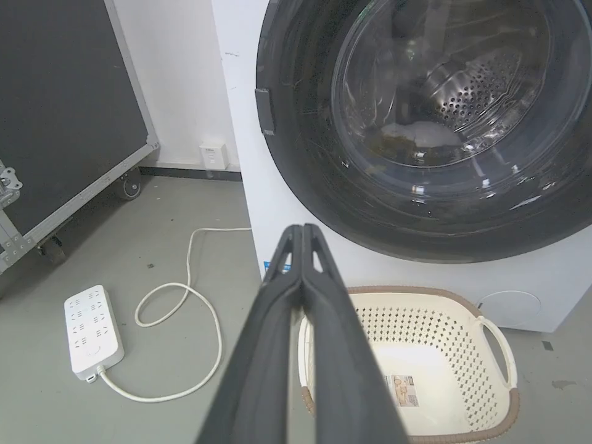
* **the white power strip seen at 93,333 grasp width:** 10 centimeters
